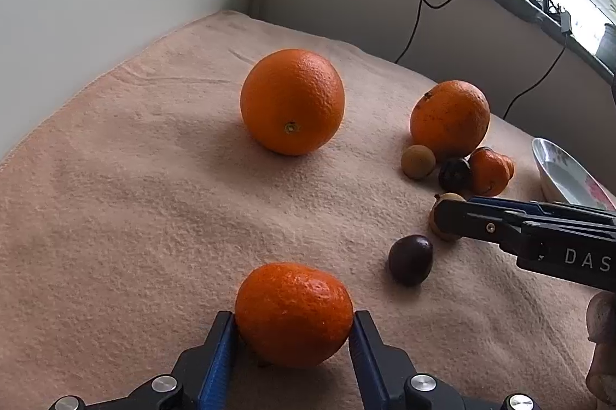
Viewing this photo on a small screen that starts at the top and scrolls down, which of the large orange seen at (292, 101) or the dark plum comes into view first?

The large orange.

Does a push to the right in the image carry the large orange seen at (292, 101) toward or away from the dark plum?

Toward.

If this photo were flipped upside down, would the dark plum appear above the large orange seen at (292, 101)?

Yes.

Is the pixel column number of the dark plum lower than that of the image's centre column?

No.

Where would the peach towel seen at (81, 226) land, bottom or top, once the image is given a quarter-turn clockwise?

Top.

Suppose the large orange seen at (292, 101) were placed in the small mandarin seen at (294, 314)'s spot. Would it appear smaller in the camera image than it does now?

No.

